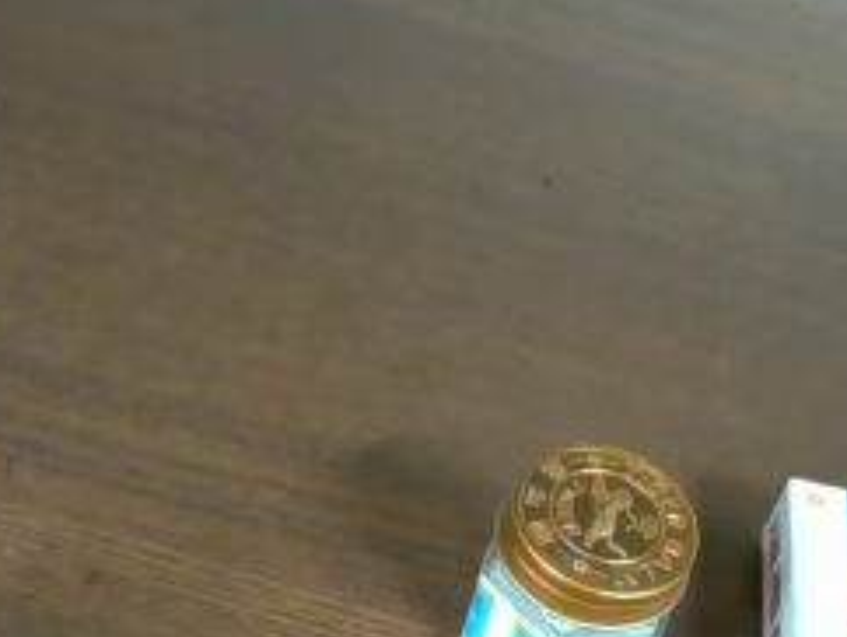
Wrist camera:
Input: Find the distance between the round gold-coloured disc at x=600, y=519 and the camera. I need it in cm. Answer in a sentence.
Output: The round gold-coloured disc at x=600, y=519 appears at a camera distance of 22.5 cm.
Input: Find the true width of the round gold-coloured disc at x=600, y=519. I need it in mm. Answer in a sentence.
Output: The estimated width of the round gold-coloured disc at x=600, y=519 is 38 mm.
